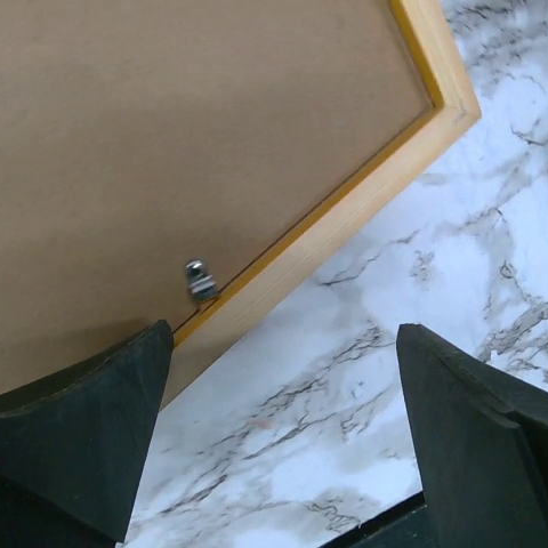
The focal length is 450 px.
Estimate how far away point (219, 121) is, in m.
0.147
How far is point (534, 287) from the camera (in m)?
0.260
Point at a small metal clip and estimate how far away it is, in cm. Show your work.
Position in the image: (201, 282)
Opposite edges: (191, 260), (208, 300)
Apparent span = sqrt((208 - 191)^2 + (300 - 260)^2) = 43 px
Physical span: about 1.6 cm
Depth = focal length * physical span / apparent span = 450 * 1.6 / 43 = 16.7 cm
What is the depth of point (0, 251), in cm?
12.9
